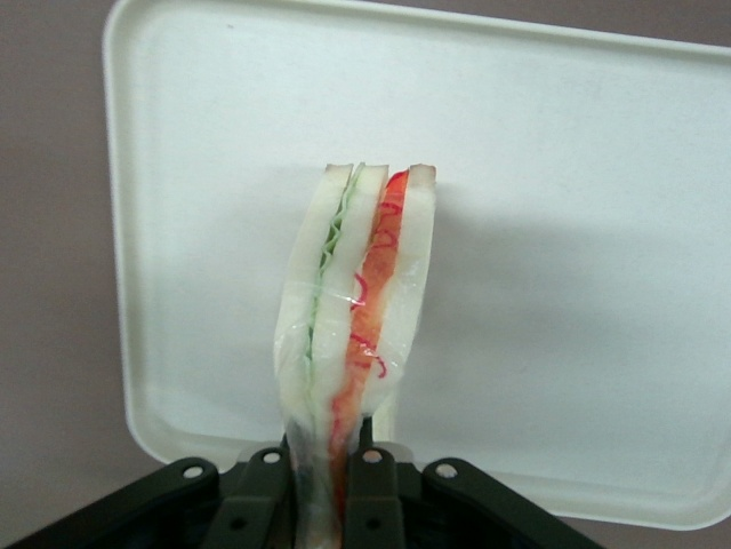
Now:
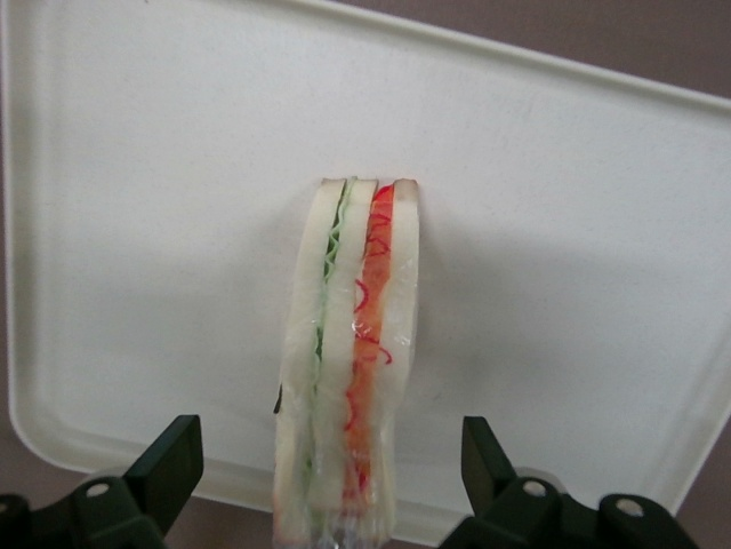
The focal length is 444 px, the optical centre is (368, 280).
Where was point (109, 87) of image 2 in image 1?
[200, 110]
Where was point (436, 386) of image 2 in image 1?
[523, 360]
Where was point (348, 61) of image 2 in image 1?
[424, 60]
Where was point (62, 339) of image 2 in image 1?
[168, 349]
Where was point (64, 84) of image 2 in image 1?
[159, 112]
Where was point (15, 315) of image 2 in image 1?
[126, 330]
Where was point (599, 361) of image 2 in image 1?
[681, 323]
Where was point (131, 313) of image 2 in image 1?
[231, 319]
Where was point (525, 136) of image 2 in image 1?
[599, 114]
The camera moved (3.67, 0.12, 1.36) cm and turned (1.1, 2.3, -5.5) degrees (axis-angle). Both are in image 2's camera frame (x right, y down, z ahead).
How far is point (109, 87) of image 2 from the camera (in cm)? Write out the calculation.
Same point in image 1: (200, 110)
Lens distortion: small
Corrected for the turn = (200, 110) rotated by (-1.1, -2.3, 5.5) degrees = (198, 101)
Parallax in x = 198 - 109 = 89 px
Pixels from centre = 198 - 368 = -170 px
Depth = (focal length * move right - pixels from centre * move ahead) / parallax = (444 * 3.67 - (-170) * 1.36) / 89 = (1629.48 - (-231.2)) / 89 = 1860.68 / 89 = 20.9 cm
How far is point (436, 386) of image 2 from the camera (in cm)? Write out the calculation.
Same point in image 1: (523, 360)
Lens distortion: small
Corrected for the turn = (523, 360) rotated by (-1.1, -2.3, 5.5) degrees = (495, 381)
Parallax in x = 495 - 436 = 59 px
Pixels from centre = 495 - 368 = 127 px
Depth = (focal length * move right - pixels from centre * move ahead) / parallax = (444 * 3.67 - 127 * 1.36) / 59 = (1629.48 - 172.72) / 59 = 1456.76 / 59 = 24.7 cm
